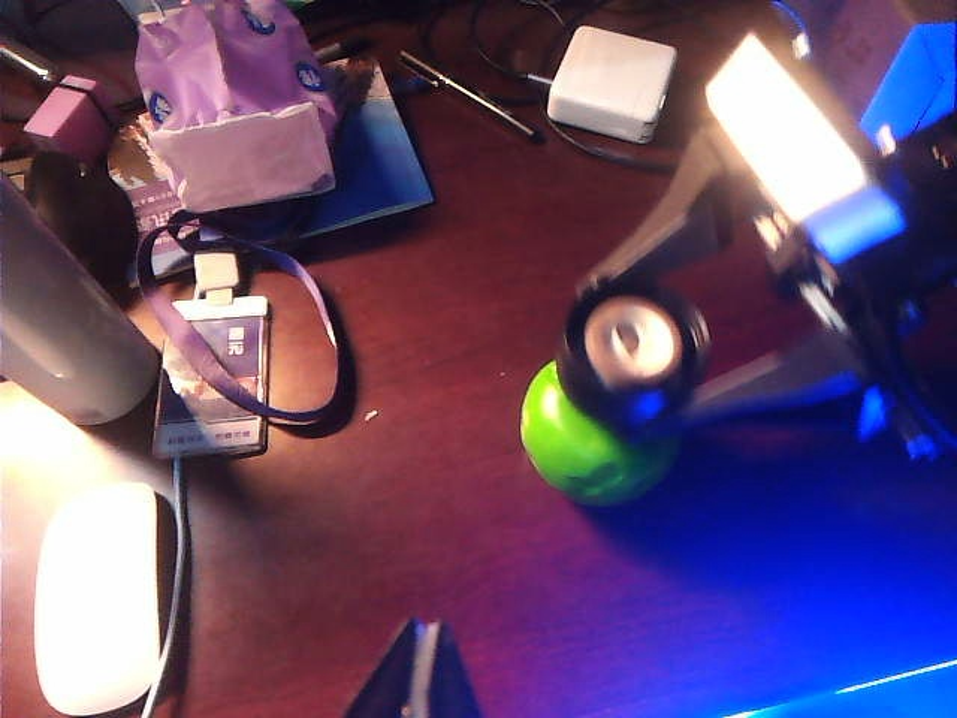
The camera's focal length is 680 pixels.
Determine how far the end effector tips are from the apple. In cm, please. approximately 22.2 cm
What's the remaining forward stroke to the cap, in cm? approximately 18.7 cm
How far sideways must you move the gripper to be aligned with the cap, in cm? right by 6.7 cm
